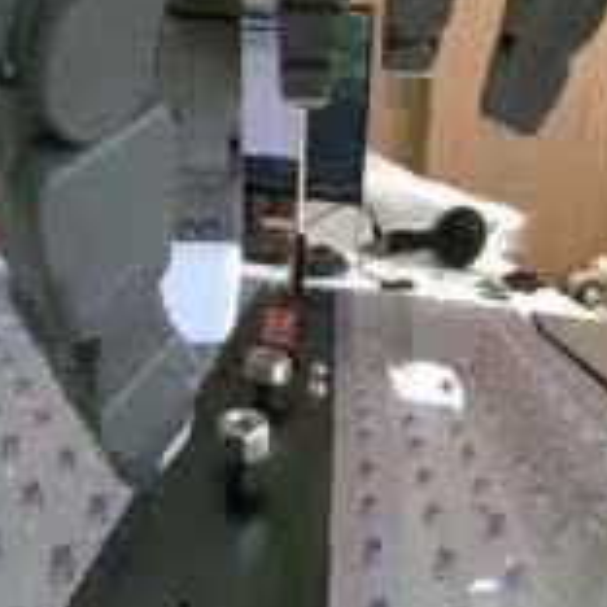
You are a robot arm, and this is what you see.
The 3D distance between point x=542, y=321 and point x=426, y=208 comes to 72.2 cm.
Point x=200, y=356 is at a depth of 32.8 cm.
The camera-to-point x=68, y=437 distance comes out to 23.2 cm.
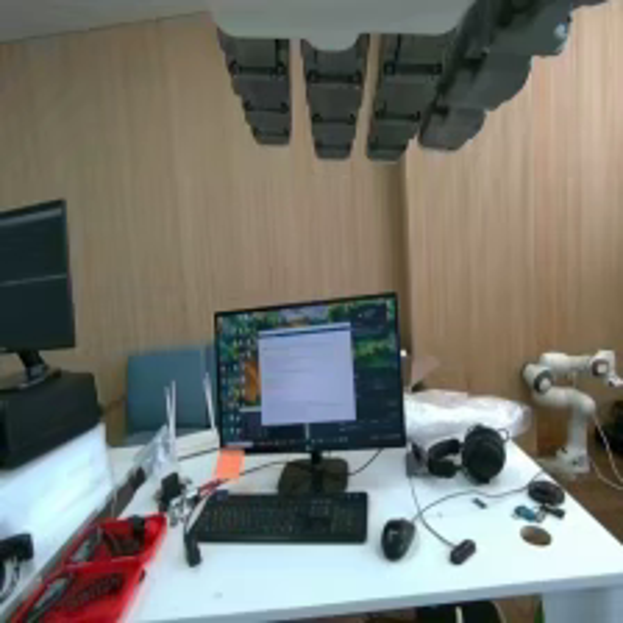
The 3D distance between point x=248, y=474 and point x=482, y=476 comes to 68.3 cm.
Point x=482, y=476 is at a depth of 101.3 cm.
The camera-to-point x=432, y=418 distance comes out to 111.2 cm.
